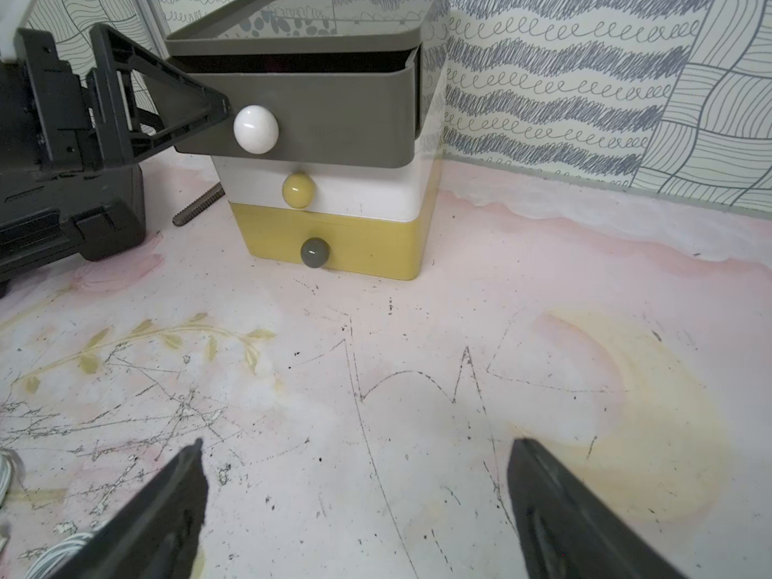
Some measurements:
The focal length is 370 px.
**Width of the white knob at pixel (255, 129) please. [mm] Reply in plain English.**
The white knob at pixel (255, 129) is approximately 33 millimetres in width.

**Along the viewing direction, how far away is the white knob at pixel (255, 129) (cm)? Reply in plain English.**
Measured from the camera, the white knob at pixel (255, 129) is 26.3 centimetres away.

